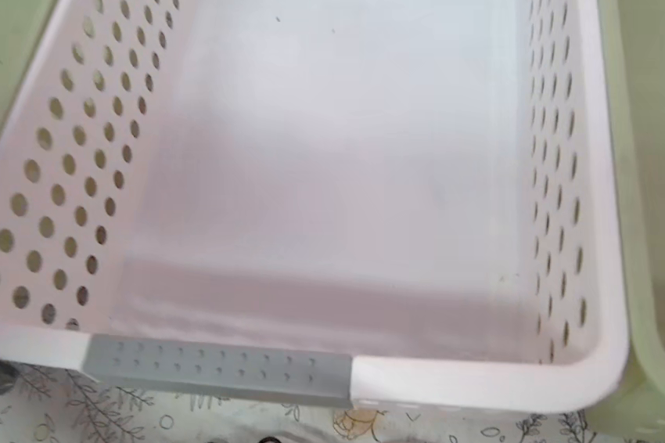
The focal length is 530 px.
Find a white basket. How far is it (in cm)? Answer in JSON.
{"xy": [301, 158], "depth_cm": 26.9}
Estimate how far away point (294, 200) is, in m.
0.260
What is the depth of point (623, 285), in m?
0.129
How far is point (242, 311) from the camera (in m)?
0.243
